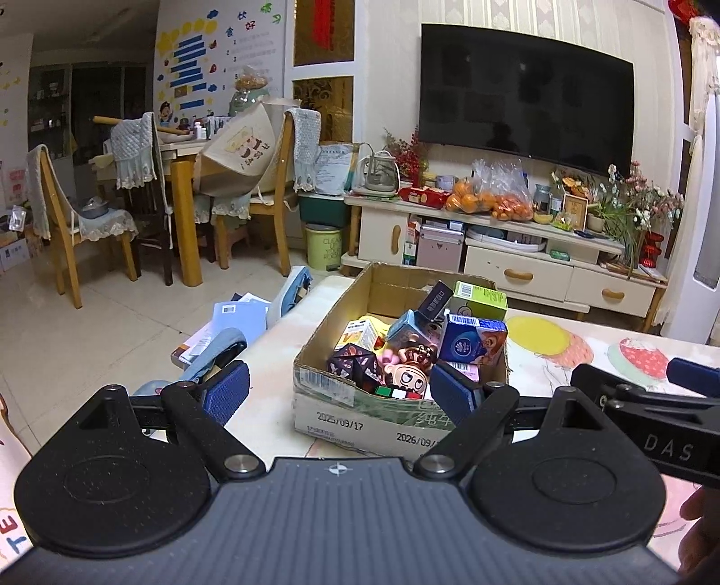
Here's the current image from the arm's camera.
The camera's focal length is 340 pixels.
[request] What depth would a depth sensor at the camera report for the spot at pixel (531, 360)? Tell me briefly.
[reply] Around 444 mm.
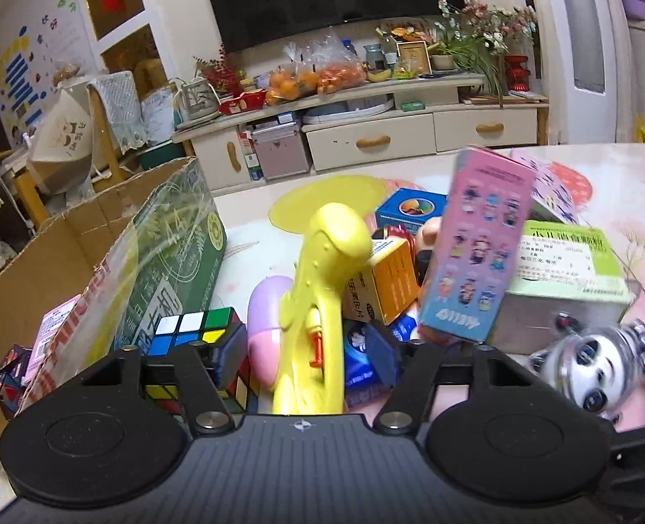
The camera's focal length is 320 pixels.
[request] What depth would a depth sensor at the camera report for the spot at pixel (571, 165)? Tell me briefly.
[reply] Around 347 mm.
